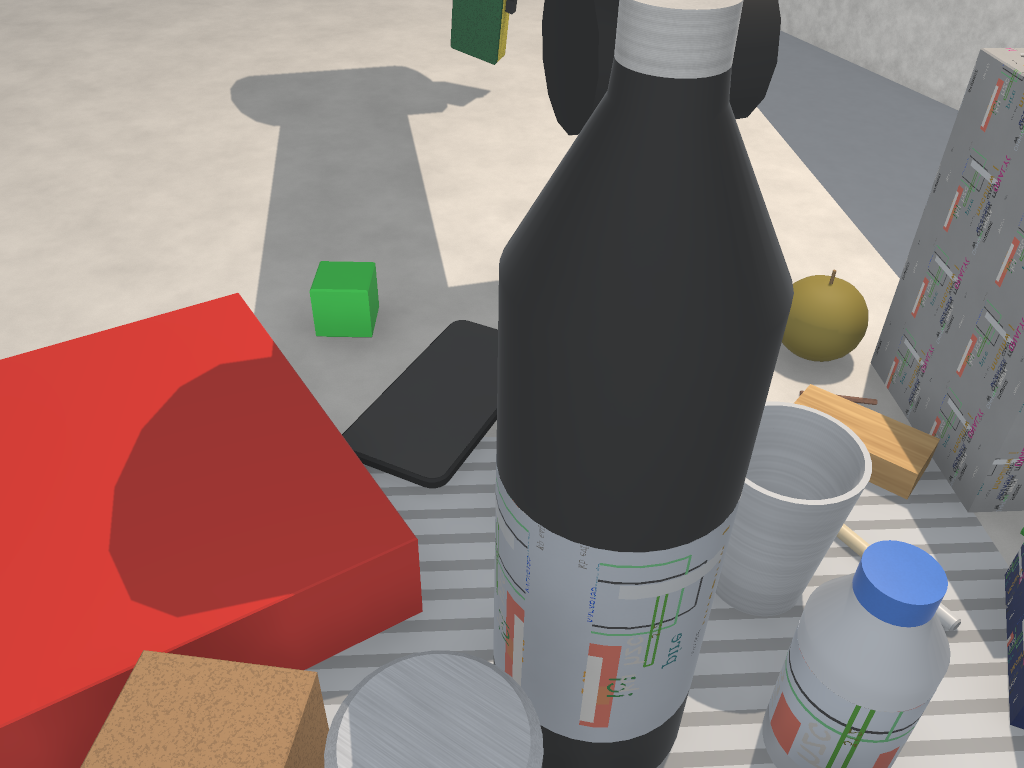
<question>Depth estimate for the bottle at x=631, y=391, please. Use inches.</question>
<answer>9.2</answer>
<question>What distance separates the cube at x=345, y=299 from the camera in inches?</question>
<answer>23.9</answer>
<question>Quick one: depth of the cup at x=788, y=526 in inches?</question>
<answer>15.3</answer>
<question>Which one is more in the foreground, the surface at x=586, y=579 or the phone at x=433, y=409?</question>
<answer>surface at x=586, y=579</answer>
